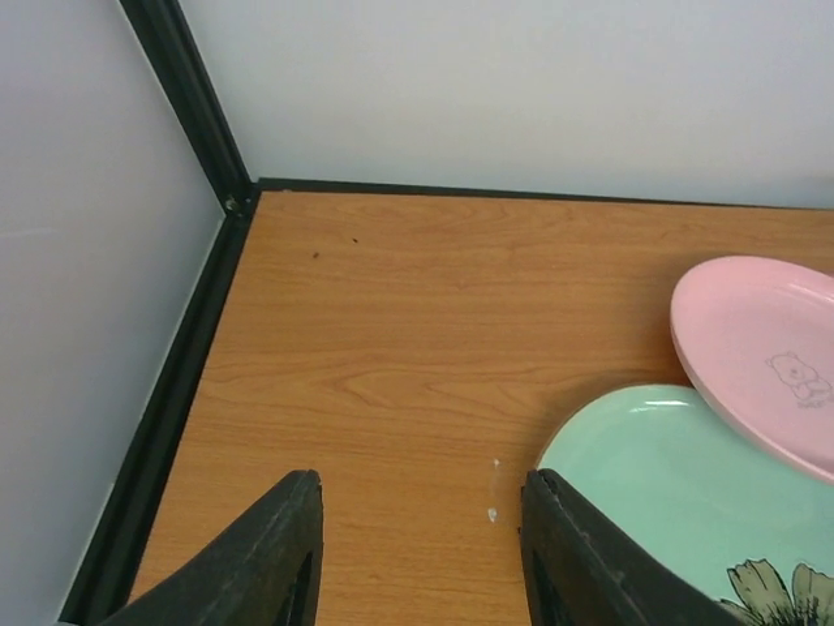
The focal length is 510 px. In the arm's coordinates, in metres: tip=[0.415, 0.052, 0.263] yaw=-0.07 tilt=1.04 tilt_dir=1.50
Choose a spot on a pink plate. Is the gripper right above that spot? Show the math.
Pink plate: at (751, 316)
Spot straight below the gripper: (426, 616)
Gap right in the picture ≈ 0.252 m
Gap up in the picture ≈ 0.195 m
Picture right, in the arm's axes = (cos(yaw), sin(yaw)) = (cos(-0.07), sin(-0.07)) = (0.998, -0.070)
Picture up, in the arm's axes = (-sin(yaw), cos(yaw)) = (0.070, 0.998)
Move = gap right · picture right + gap up · picture up = 0.252 · (0.998, -0.070) + 0.195 · (0.070, 0.998) = (0.265, 0.177) m
Goal = tip + move = (0.415, 0.052) + (0.265, 0.177) = (0.680, 0.229) m
Length of the move = √(0.265² + 0.177²) = 0.319 m
Lined up (within 0.02 m)? 0.319 ≥ 0.02, so no
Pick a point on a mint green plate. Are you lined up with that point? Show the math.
Mint green plate: at (731, 518)
Spot straight below the gripper: (426, 616)
Gap right in the picture ≈ 0.193 m
Gap up in the picture ≈ 0.052 m
Picture right, in the arm's axes = (cos(yaw), sin(yaw)) = (cos(-0.07), sin(-0.07)) = (0.998, -0.070)
Picture up, in the arm's axes = (-sin(yaw), cos(yaw)) = (0.070, 0.998)
Move = gap right · picture right + gap up · picture up = 0.193 · (0.998, -0.070) + 0.052 · (0.070, 0.998) = (0.196, 0.038) m
Goal = tip + move = (0.415, 0.052) + (0.196, 0.038) = (0.611, 0.090) m
Length of the move = √(0.196² + 0.038²) = 0.200 m
Lined up (within 0.02 m)? 0.200 ≥ 0.02, so no
